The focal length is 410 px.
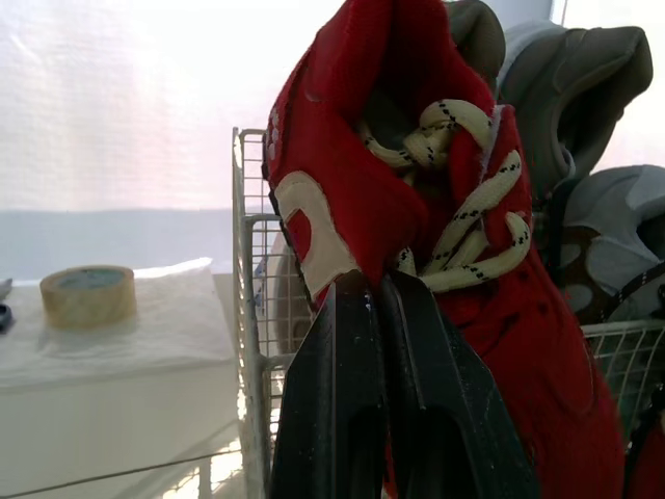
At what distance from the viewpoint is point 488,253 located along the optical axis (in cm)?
10.6

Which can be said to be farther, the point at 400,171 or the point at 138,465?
the point at 138,465

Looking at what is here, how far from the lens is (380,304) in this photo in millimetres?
90

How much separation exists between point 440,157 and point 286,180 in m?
0.045

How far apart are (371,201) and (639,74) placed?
0.228 metres

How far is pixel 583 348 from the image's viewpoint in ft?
0.362

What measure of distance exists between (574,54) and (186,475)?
356 mm

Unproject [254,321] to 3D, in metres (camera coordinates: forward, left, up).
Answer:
(0.156, 0.031, -0.028)

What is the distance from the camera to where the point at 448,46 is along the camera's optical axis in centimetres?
11.4

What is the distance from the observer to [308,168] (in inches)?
4.50

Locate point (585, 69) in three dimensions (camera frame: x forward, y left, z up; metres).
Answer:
(0.228, -0.141, 0.101)

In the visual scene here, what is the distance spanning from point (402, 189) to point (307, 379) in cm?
5.2

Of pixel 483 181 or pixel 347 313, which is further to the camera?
pixel 483 181

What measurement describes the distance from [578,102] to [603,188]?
7.2 cm

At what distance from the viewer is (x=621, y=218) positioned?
205 mm

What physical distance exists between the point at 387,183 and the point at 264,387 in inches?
3.40

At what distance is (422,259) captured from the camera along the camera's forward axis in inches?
4.24

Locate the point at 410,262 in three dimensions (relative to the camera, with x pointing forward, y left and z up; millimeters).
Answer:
(100, -19, -3)

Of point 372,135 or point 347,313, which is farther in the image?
point 372,135

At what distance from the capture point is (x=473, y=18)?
19.1 centimetres

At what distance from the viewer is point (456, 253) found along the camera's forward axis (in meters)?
0.106

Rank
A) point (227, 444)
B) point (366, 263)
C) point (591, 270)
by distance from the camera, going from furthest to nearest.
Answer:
point (227, 444) > point (591, 270) > point (366, 263)

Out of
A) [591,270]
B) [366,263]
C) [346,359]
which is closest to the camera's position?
[346,359]
